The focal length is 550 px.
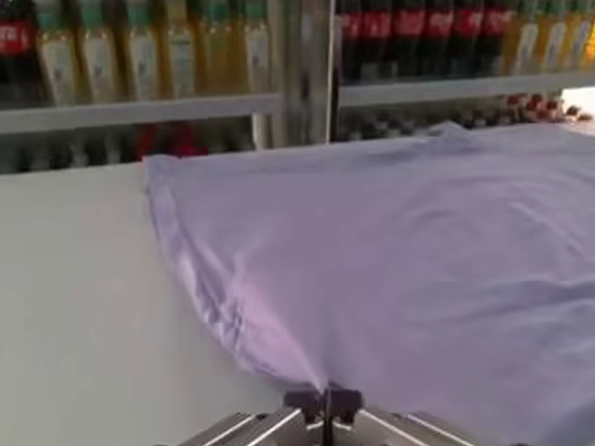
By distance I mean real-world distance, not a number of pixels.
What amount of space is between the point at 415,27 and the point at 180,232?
0.90 m

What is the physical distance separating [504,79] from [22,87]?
0.98 m

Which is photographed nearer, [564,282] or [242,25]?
[564,282]

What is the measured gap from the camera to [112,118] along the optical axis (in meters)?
1.02

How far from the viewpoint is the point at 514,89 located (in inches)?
49.81

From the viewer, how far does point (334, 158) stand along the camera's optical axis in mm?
590

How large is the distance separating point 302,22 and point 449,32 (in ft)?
1.22

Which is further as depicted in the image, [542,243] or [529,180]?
[529,180]

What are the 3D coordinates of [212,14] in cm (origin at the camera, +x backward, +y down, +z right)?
(-103.5, -38.3, -15.7)

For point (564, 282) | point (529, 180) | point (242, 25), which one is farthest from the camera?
point (242, 25)

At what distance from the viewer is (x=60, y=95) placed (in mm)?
990

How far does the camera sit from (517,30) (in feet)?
4.04

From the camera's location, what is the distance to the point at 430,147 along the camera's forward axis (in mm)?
635

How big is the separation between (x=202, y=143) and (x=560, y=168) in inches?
32.99

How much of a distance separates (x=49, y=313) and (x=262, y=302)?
0.14 m

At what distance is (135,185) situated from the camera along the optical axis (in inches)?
20.66

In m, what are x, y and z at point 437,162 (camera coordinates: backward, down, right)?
(-0.592, -0.064, 0.150)

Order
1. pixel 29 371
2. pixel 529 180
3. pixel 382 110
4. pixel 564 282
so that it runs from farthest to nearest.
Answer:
pixel 382 110
pixel 529 180
pixel 564 282
pixel 29 371

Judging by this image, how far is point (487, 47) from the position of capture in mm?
1232

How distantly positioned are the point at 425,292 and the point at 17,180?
1.307 ft

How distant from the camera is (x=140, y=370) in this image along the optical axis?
29.9 cm

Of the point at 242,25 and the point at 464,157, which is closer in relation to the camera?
the point at 464,157

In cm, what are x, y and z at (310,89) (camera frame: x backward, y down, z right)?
(-102.1, -24.3, 2.4)
